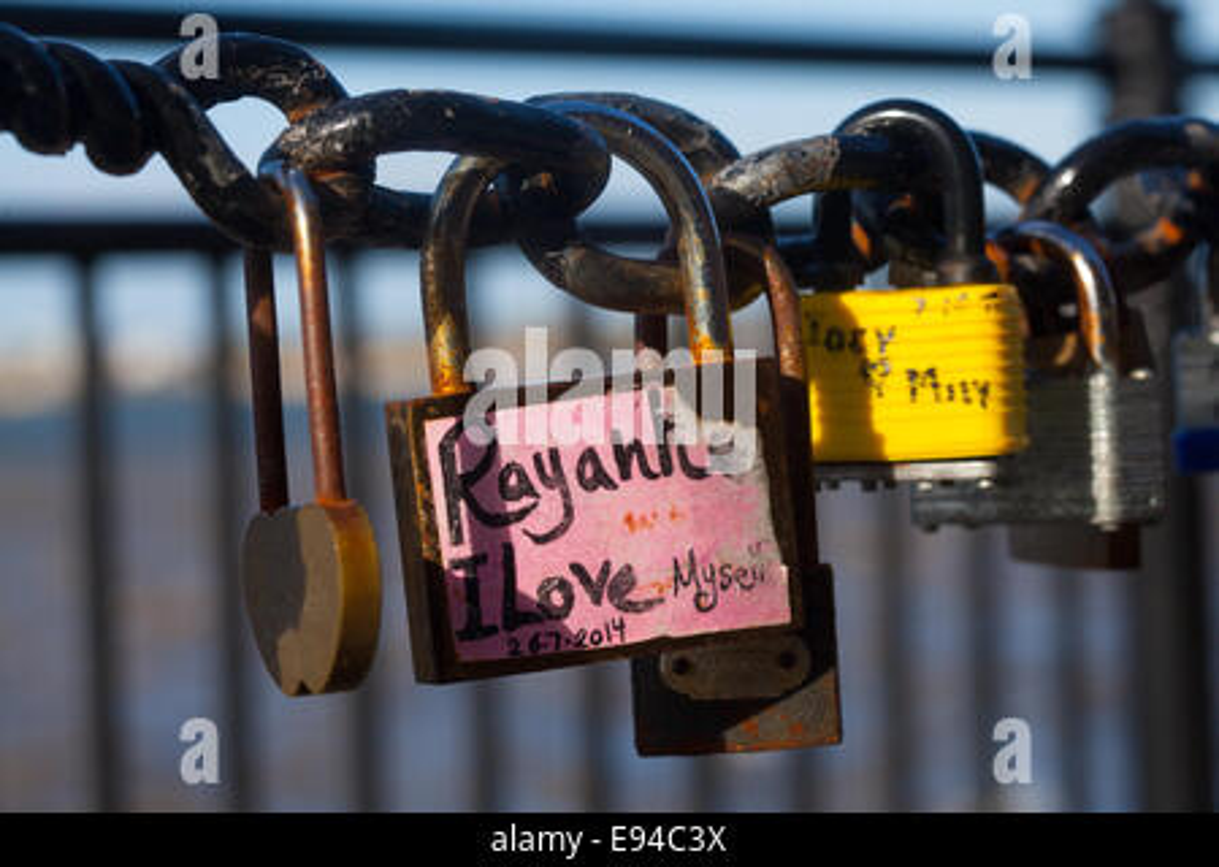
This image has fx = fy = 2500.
- Along the viewing direction, how far away is the silver padlock near 1074,440?
[A] 167 mm [B] 101 mm [C] 455 mm [D] 275 mm
- [C]
- Tell which is farther away: the padlock shackle near 310,348 or the yellow padlock near 916,375.
[A] the yellow padlock [B] the padlock shackle
- [A]
- need distance the yellow padlock near 916,375 to the love lock attached to chain near 586,475
[A] 130 mm [B] 67 mm
- [B]
- Tell me the distance from the camera to the love lock attached to chain near 586,475.
[A] 394 mm [B] 730 mm [C] 212 mm [D] 1354 mm
- [A]
- What's nearer the camera in this picture, the surface at 694,50 or the surface at 621,480?
[A] the surface at 621,480 [B] the surface at 694,50
- [A]
- Distance of the silver padlock near 1074,440 relative to the padlock shackle near 310,348?
[A] 55 mm [B] 94 mm [C] 159 mm
- [C]
- Is distance camera to the surface at 426,659 smaller than 200 mm?
[A] Yes [B] No
- [B]
